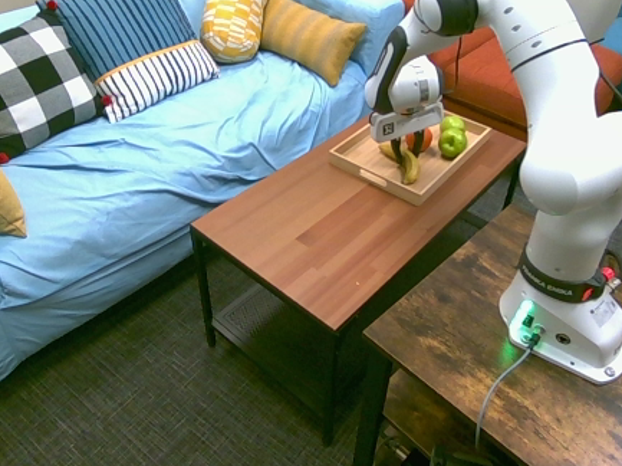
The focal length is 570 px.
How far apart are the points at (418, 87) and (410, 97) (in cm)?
2.9
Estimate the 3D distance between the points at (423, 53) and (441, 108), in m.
0.355
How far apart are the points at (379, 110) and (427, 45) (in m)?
0.212
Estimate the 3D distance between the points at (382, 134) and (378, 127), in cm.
2.7
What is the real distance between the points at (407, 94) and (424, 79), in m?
0.052
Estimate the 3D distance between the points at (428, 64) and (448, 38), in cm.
19.8
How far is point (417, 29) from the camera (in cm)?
111.1
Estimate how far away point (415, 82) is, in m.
1.270
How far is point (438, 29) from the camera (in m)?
1.081
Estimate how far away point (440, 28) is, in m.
1.077
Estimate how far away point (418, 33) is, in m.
1.111
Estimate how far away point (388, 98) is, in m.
1.250
